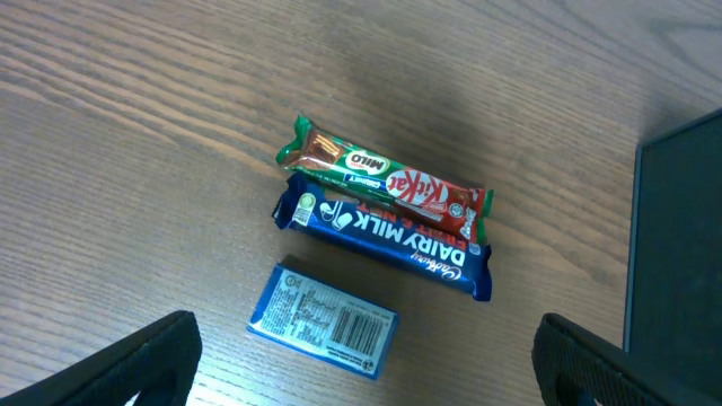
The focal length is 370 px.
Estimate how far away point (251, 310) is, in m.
0.216
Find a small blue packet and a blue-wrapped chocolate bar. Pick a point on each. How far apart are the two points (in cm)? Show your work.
Small blue packet: pixel (309, 316), depth: about 19.9 cm
Blue-wrapped chocolate bar: pixel (319, 212), depth: about 22.1 cm
Difference in the image plane: about 5.6 cm
Depth difference = 22.1 - 19.9 = 2.2 cm
Total distance = sqrt(difference in the image plane^2 + depth difference^2) = sqrt(5.6^2 + 2.2^2) = 6.0 cm
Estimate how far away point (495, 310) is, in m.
0.241
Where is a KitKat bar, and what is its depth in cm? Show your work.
Location: (449, 206)
Edge pixels: (292, 141), (483, 217)
Size in the image = sqrt((483 - 292)^2 + (217 - 141)^2) = 206 px
Physical size: about 13.2 cm
Depth = focal length * physical size / size in the image = 370 * 13.2 / 206 = 23.7 cm
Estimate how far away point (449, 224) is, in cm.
23.3
